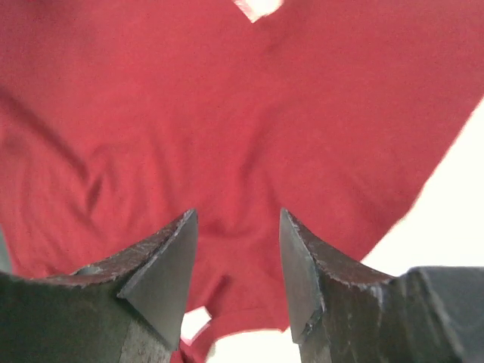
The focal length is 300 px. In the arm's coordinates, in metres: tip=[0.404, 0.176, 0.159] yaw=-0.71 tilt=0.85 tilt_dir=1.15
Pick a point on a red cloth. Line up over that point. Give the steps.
Red cloth: at (147, 110)
Going straight down, the gripper lands at: (290, 189)
Error right in the image: about -0.158 m
Error up in the image: about 0.083 m
Image right, in the arm's axes = (cos(yaw), sin(yaw)) = (cos(-0.71), sin(-0.71)) = (0.758, -0.652)
Image up, in the arm's axes = (-sin(yaw), cos(yaw)) = (0.652, 0.758)
Move = error right * image right + error up * image up = -0.158 * (0.758, -0.652) + 0.083 * (0.652, 0.758) = (-0.066, 0.166) m
Target = tip + move = (0.404, 0.176) + (-0.066, 0.166) = (0.338, 0.342) m
Length of the move = sqrt((-0.066)^2 + 0.166^2) = 0.179 m
Already lined up (within 0.02 m)? 0.179 >= 0.02, so no
